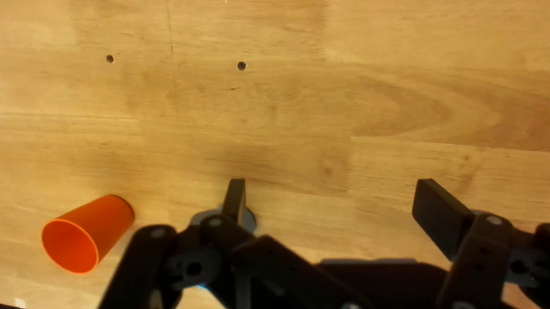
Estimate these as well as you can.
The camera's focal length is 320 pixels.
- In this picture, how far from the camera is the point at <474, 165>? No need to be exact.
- 0.33 metres
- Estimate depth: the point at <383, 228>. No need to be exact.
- 0.37 metres
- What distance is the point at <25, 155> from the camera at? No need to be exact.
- 0.45 metres
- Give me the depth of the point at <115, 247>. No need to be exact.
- 0.47 metres
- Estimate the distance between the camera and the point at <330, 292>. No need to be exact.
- 0.07 metres
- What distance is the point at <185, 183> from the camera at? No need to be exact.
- 0.41 metres
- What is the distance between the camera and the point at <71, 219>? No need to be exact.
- 0.36 metres
